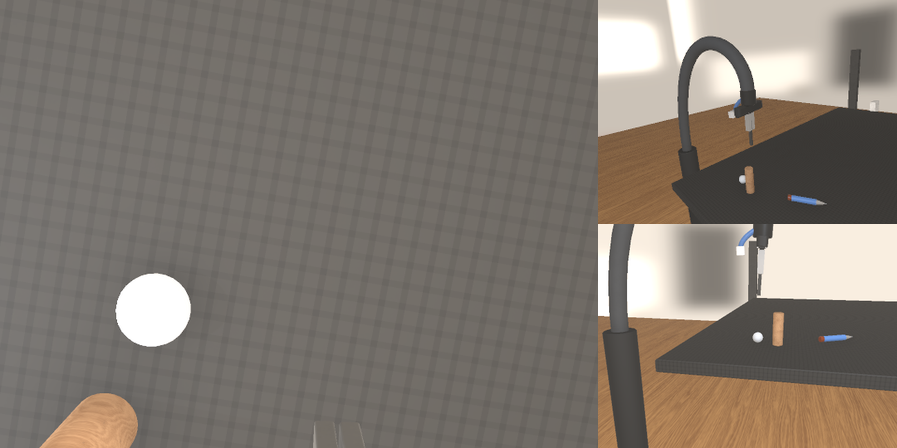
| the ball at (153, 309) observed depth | 20 centimeters. |
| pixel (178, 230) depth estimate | 23 centimeters. |
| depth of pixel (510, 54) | 23 centimeters. |
